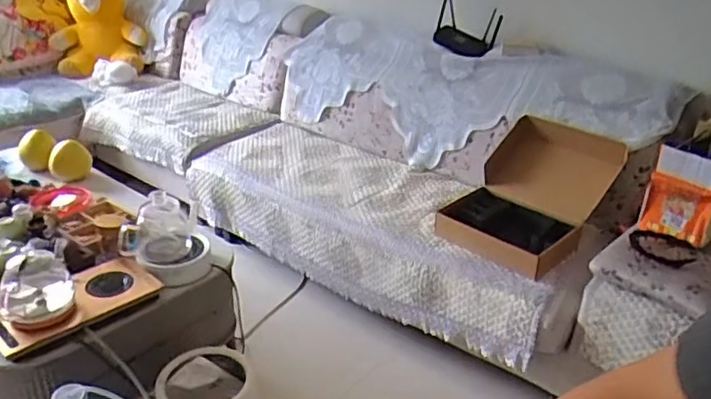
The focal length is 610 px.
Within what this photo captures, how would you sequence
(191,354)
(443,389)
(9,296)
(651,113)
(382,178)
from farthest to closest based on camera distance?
(382,178) > (651,113) > (443,389) > (191,354) > (9,296)

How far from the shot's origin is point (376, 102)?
2.55 meters

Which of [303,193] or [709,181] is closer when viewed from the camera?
[709,181]

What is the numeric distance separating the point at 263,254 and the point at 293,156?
0.41m

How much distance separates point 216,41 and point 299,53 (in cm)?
47.3

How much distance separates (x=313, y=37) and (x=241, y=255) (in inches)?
40.90

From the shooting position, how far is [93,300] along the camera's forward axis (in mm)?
1375

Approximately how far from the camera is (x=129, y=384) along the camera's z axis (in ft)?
4.68

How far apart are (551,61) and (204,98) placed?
1.51 meters

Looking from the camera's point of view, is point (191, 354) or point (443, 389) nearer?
point (191, 354)

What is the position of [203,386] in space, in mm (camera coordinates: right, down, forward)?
(-363, 449, 1454)

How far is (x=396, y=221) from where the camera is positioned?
2.00 meters

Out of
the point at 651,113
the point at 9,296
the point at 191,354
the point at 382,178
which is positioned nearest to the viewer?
the point at 9,296

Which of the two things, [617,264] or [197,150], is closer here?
[617,264]

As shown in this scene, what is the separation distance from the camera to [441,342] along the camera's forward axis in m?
1.88

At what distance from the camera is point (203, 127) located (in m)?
2.46

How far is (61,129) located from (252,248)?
3.514ft

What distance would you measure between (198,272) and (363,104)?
1249 mm

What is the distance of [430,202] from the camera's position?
213.1cm

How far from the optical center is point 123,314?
4.619ft

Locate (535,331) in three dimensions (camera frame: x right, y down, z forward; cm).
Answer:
(47.8, 35.2, 161.7)

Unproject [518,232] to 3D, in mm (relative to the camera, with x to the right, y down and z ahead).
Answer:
(500, 99, 1858)

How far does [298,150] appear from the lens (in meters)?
2.44
